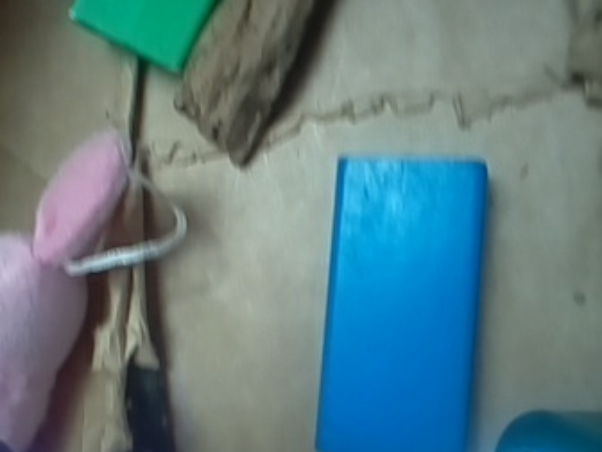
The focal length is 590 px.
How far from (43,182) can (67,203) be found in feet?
0.15

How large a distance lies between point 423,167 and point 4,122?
11.3 centimetres

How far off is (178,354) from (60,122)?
69 millimetres

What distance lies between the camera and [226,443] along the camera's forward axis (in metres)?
0.14

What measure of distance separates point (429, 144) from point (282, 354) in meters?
0.06

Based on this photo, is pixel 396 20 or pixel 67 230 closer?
pixel 67 230

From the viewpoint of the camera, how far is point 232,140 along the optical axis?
134 mm

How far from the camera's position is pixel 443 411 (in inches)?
4.50

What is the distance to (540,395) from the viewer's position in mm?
123

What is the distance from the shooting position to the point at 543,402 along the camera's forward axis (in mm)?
123

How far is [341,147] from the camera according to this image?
13.8 centimetres

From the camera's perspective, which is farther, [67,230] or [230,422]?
[230,422]

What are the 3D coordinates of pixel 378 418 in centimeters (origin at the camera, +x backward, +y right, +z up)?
(-11.7, 1.6, -3.8)

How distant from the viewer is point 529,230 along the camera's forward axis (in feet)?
0.42

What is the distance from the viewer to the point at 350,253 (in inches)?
4.78

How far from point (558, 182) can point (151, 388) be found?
99mm

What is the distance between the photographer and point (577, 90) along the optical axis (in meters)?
0.13

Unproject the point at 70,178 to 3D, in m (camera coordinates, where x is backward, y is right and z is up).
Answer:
(-0.115, -0.046, 0.010)

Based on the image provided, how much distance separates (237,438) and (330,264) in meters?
0.05

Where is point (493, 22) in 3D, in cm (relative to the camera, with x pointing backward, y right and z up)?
(-13.2, 4.1, 4.3)
